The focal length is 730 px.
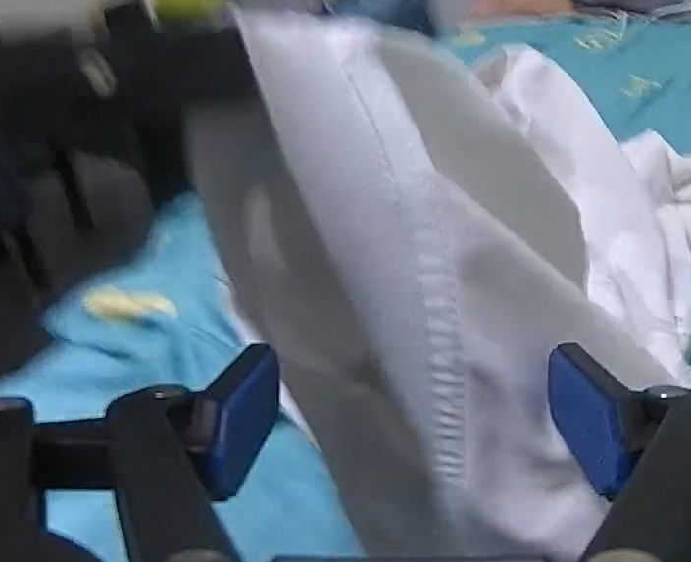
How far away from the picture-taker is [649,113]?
638 millimetres

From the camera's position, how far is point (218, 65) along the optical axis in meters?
0.14

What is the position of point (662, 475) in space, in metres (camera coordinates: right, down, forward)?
(0.033, 0.022, 0.072)

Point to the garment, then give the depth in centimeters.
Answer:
[431, 207], 11.5 centimeters

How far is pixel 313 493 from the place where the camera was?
332 mm

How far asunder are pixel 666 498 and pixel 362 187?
0.07 m

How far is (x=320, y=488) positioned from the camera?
33.3 centimetres

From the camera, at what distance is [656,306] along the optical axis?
1.153 ft

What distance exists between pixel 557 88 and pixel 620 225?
0.288 ft

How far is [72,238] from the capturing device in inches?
63.44

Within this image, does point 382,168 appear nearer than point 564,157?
Yes

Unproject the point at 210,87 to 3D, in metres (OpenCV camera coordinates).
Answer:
(-0.028, -0.039, 0.145)

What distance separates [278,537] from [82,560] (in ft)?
0.90

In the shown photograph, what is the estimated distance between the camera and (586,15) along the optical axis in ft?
3.09

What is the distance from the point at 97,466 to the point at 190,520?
0.03 meters

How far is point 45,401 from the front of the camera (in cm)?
43.6
